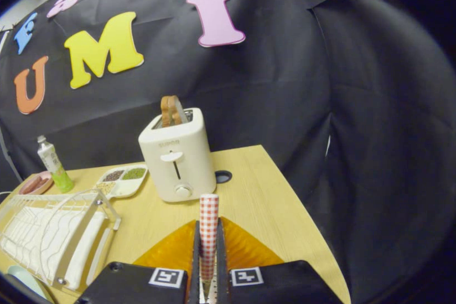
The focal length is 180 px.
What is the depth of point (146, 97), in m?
0.575
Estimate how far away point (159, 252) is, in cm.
9.0
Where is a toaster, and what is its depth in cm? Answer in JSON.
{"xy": [174, 144], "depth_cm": 29.4}
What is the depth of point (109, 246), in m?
0.234
